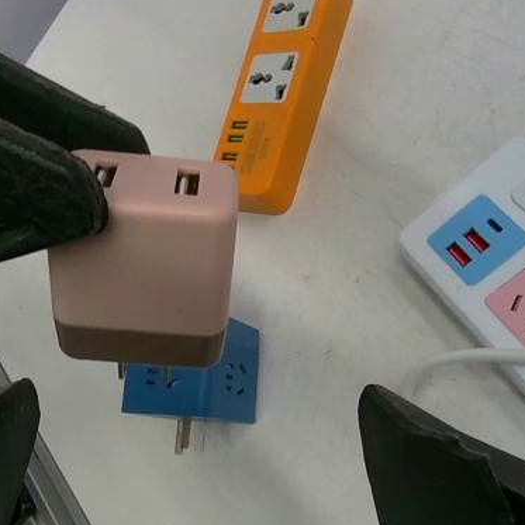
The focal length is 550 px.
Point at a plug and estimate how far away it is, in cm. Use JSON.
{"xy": [140, 292], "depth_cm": 11.3}
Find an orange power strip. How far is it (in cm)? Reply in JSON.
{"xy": [293, 49], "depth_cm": 34.1}
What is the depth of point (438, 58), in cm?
32.2
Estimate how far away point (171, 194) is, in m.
0.106
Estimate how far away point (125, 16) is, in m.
0.486
